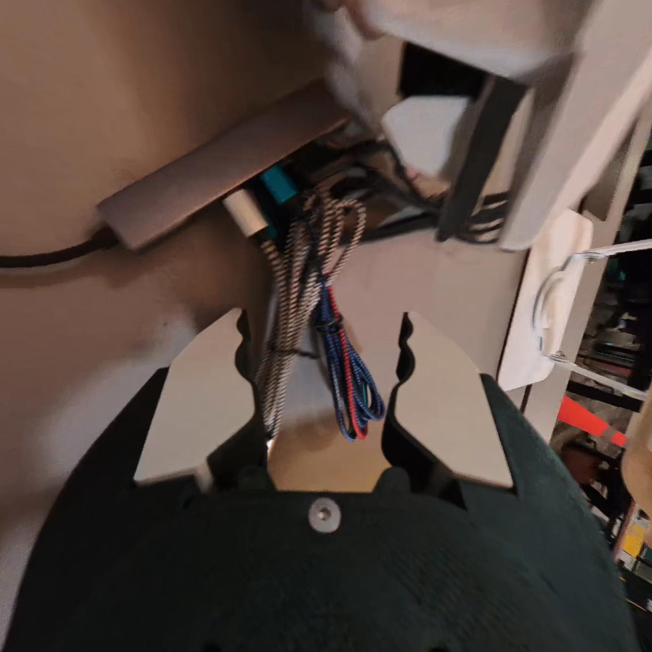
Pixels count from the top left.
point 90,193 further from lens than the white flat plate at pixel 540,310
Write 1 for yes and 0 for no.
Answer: 0
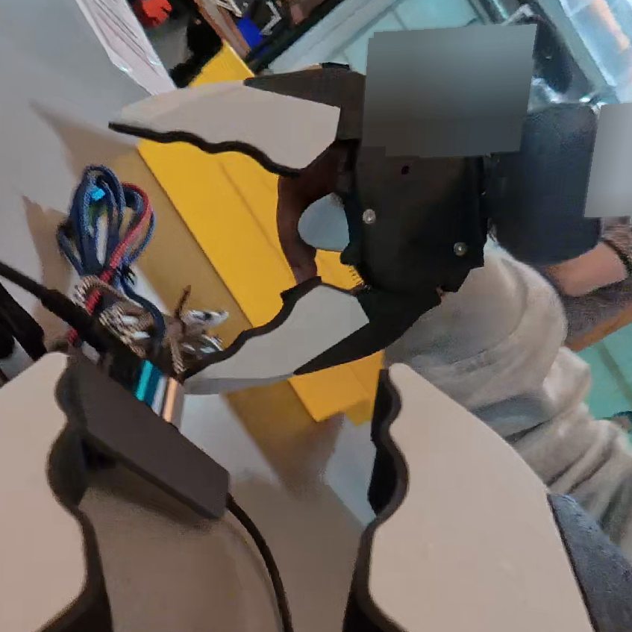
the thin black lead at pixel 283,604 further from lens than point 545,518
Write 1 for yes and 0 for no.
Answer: 1
